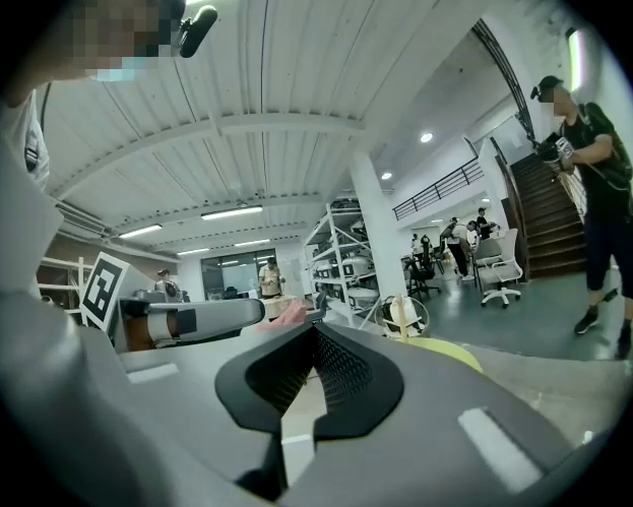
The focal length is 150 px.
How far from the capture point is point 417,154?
483.3cm

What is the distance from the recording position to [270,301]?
288.9 cm

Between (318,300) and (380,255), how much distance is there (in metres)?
1.418

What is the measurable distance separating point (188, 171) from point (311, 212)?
298.3 centimetres

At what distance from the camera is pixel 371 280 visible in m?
2.395

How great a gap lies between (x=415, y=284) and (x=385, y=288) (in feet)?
4.692

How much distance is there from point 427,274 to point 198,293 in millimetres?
7208

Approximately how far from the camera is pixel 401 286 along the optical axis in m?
1.673

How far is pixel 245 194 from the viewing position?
2721 mm

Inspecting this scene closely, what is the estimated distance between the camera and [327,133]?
5.515 ft

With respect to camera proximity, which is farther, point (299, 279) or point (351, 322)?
point (299, 279)

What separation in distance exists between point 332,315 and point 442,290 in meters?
2.257

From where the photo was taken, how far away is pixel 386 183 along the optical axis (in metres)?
6.598

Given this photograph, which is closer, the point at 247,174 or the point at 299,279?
the point at 247,174

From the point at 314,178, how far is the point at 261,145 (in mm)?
1207

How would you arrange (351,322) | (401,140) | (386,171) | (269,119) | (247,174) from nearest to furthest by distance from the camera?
1. (269,119)
2. (351,322)
3. (247,174)
4. (401,140)
5. (386,171)

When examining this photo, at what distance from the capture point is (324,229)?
2.445 meters

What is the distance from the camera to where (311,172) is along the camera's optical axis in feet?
8.152

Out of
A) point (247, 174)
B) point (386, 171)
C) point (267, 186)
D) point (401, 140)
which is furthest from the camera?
point (386, 171)

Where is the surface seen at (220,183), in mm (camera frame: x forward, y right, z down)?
(2206, -1615, -1176)

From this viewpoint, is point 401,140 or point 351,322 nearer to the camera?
point 351,322

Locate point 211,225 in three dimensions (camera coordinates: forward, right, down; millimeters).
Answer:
(3621, -2812, -750)

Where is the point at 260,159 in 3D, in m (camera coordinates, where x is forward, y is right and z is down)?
(1.923, -0.807, -1.358)
